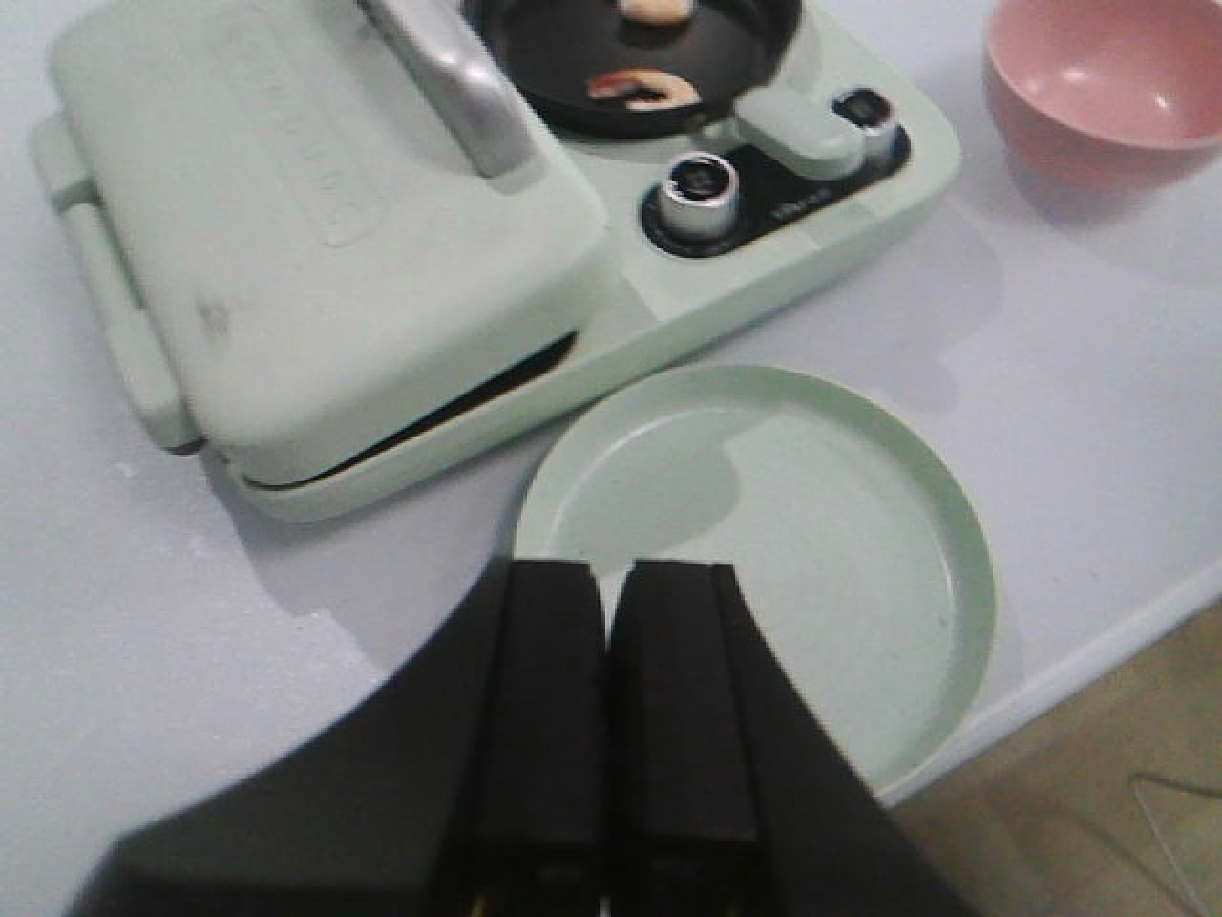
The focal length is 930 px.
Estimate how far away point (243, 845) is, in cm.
6.3
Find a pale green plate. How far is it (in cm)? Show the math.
Pixel: (764, 554)
Edge pixels: (590, 410), (986, 671)
Size in pixels = √((986 - 590)² + (671 - 410)²) = 474 px
Real size ≈ 18.1 cm
Distance from the camera = focal length × real size / size in pixels = 930 × 18.1 / 474 = 35.5 cm
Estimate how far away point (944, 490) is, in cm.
37.9
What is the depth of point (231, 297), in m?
0.33
